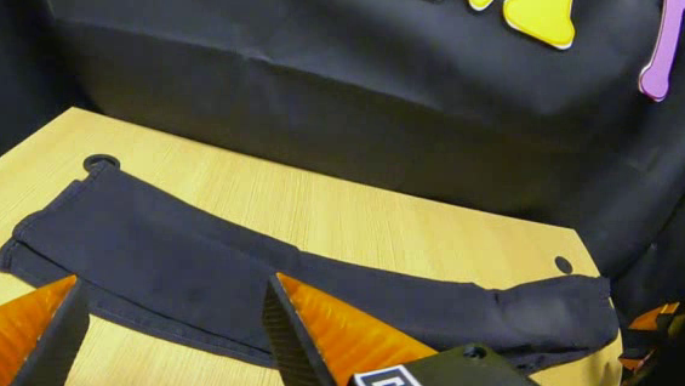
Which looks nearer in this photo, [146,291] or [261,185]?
[146,291]

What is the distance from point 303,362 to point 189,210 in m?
0.34

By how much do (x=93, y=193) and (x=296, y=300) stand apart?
0.34 metres

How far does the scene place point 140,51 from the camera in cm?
44.9

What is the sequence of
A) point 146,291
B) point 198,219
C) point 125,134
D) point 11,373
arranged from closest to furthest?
point 11,373, point 146,291, point 198,219, point 125,134

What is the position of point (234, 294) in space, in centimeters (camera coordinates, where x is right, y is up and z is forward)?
(-9.7, -11.4, 35.9)

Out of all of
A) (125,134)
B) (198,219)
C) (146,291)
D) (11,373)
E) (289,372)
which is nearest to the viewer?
(11,373)

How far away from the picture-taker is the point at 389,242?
0.55m

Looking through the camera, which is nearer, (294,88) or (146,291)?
(146,291)

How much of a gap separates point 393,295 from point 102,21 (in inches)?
22.05

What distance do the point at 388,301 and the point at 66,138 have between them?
1.640 ft

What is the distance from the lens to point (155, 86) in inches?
19.33

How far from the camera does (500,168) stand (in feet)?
2.13

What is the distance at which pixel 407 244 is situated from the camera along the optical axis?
0.55 metres

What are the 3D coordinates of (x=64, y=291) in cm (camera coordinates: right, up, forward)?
(-9.3, -4.6, 10.9)

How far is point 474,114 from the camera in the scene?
0.57m

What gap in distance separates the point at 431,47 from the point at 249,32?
25.5cm

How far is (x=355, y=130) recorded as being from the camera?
57.1 centimetres

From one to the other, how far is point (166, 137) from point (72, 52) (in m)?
0.22

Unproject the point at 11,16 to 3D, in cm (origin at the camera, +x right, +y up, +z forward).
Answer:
(-49.9, 31.2, 37.9)

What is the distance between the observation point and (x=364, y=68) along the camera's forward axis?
51.0 centimetres

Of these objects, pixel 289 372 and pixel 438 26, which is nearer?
pixel 289 372

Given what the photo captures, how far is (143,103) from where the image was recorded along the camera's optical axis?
1.673ft
